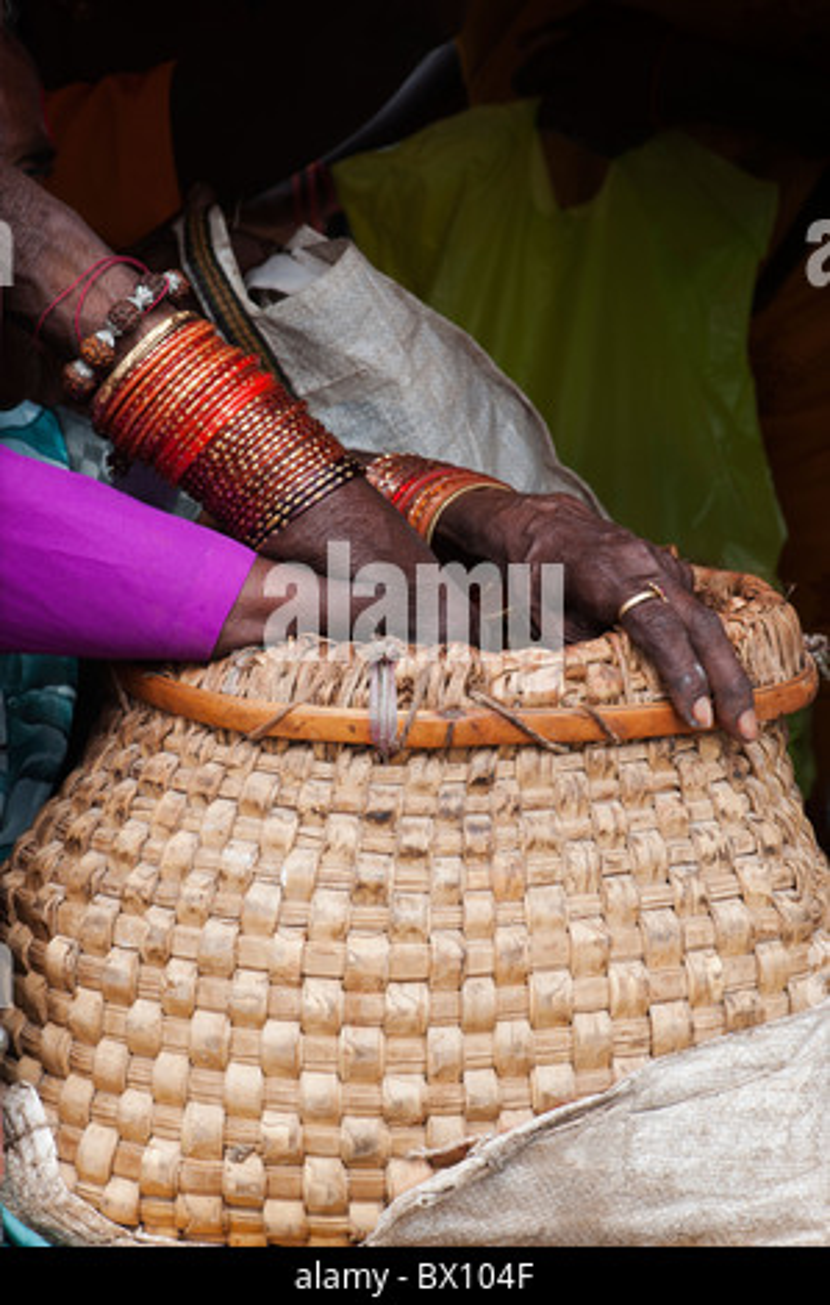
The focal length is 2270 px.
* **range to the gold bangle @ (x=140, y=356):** 105.8cm
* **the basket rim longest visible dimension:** 29.3cm
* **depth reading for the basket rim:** 96.5cm
